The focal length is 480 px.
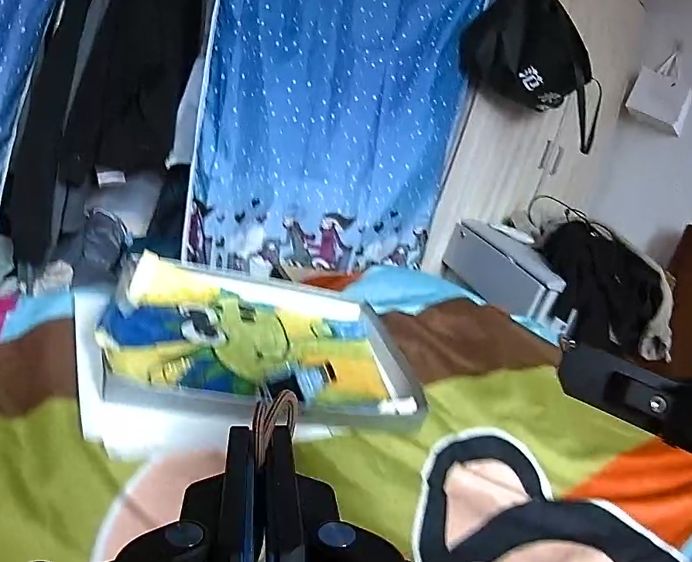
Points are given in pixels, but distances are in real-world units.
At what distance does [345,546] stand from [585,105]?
3.874 feet

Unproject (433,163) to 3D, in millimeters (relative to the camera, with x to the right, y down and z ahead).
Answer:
(230, -299, 1185)

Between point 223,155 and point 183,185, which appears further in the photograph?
point 183,185

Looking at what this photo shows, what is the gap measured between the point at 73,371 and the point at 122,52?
0.740 metres

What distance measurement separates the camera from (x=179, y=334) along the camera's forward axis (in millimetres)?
515

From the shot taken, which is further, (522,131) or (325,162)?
(522,131)

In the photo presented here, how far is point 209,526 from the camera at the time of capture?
80 millimetres

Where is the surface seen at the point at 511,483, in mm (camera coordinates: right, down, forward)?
(219, 246, 538)

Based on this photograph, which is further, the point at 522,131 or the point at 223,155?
the point at 522,131

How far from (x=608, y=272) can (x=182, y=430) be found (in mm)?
1101

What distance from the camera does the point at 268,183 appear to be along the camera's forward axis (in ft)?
3.579

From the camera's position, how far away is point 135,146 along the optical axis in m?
0.992

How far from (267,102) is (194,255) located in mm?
399

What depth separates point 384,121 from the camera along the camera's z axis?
1.103 m

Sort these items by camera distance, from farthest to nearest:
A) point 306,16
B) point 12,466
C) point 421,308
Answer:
point 306,16
point 421,308
point 12,466

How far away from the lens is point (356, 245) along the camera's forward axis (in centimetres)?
117.1

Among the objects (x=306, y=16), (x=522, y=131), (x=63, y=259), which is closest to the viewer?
(x=306, y=16)

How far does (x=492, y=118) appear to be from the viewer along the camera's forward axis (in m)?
1.280

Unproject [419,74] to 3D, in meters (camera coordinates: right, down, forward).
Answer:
(0.194, -0.498, 1.076)

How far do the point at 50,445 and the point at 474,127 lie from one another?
1271 mm

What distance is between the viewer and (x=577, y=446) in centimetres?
61.8

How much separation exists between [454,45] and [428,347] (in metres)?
0.831

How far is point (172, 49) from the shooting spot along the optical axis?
0.909 metres
